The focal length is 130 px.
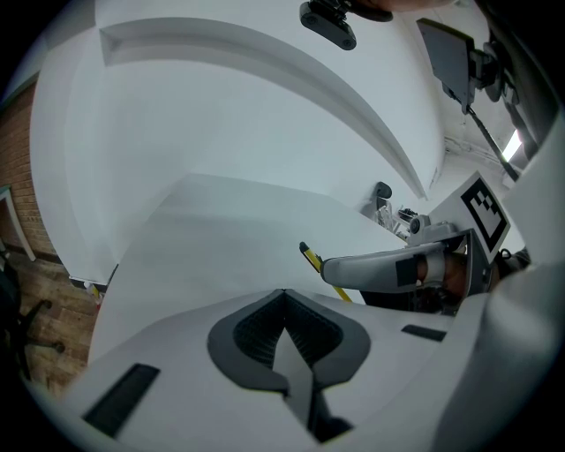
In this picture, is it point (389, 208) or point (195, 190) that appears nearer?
point (195, 190)

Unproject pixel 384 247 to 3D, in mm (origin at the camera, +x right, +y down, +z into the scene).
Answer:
(365, 76, 405)

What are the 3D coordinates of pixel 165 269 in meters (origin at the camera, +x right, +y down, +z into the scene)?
(-0.161, 0.060, 0.144)

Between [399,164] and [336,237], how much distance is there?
5.665ft

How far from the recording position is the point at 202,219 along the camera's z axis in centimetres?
27.3

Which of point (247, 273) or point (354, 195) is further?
point (354, 195)

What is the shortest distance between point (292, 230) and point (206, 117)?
0.640 metres

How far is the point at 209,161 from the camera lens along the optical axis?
56.9 cm

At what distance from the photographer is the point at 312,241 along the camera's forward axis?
318mm

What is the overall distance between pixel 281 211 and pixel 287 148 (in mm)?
471

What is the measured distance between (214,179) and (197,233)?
42.3cm

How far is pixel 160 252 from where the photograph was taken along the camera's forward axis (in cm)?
16.4

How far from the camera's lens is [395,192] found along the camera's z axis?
1.473 meters

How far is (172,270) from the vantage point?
148 millimetres

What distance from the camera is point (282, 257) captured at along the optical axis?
0.791 feet

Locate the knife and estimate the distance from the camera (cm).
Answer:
[312,260], 13.2 cm

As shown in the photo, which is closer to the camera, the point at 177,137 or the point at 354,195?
the point at 177,137

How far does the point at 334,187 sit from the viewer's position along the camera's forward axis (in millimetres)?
980
